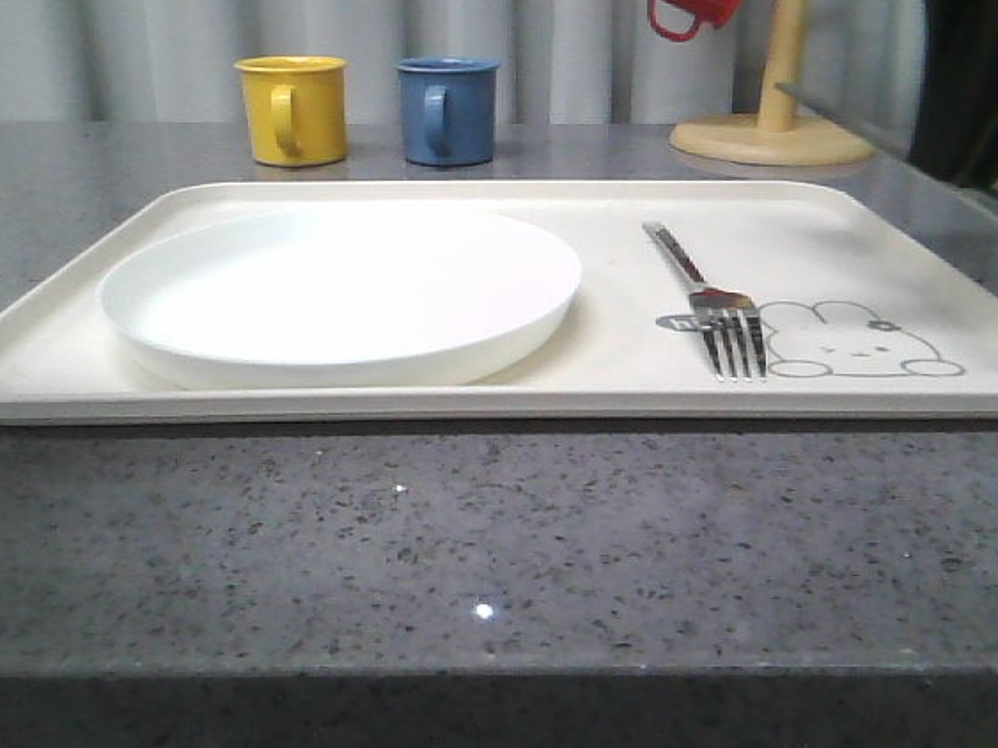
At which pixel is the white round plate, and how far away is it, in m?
(179, 302), 0.364 m
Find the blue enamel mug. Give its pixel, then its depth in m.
(447, 100), 0.593 m
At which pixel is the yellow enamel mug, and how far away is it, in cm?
(295, 101), 58.9 cm
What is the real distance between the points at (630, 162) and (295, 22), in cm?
33.8
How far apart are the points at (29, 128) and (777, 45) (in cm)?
63.9
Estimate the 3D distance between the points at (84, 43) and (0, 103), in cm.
9.2
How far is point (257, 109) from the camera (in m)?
0.599
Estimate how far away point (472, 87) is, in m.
0.597
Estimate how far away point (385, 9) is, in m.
0.752
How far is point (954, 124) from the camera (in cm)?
29.0
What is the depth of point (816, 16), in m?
0.744
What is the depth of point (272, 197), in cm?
50.3
